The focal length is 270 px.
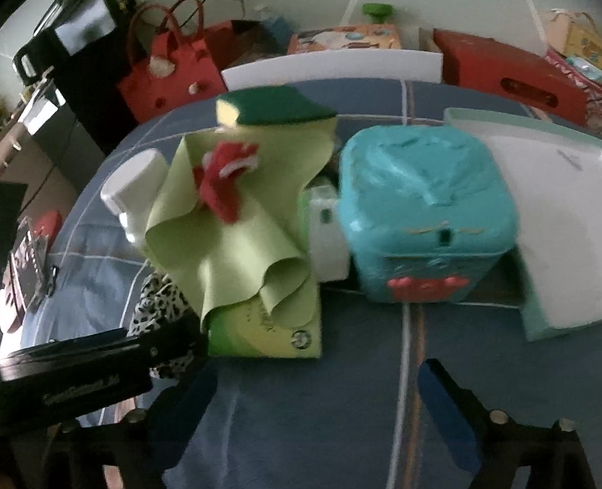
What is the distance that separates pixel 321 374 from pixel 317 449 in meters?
0.045

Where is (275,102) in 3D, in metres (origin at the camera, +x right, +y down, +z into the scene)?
(-0.021, -0.110, 0.188)

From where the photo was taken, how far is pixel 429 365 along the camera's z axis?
0.095 meters

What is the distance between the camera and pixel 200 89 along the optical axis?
49.2cm

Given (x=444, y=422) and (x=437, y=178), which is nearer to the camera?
(x=444, y=422)

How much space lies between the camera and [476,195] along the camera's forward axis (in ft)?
0.314

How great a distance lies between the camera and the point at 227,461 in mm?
121

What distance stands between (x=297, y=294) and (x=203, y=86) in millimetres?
546

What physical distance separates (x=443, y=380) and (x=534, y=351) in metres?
0.104

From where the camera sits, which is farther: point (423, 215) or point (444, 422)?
point (423, 215)

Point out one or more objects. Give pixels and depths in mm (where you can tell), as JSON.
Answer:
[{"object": "green box", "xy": [265, 330], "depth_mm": 139}, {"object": "white tray", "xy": [574, 220]}]

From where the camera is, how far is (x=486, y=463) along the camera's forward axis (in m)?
0.041

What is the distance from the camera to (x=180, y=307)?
15.4cm

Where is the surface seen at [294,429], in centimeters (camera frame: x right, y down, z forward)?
(-0.5, 10.4, 12.8)

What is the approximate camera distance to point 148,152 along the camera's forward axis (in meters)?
0.160

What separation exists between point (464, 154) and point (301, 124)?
106 mm

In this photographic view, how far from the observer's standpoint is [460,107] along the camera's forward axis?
28.0 cm

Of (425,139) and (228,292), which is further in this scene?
(228,292)
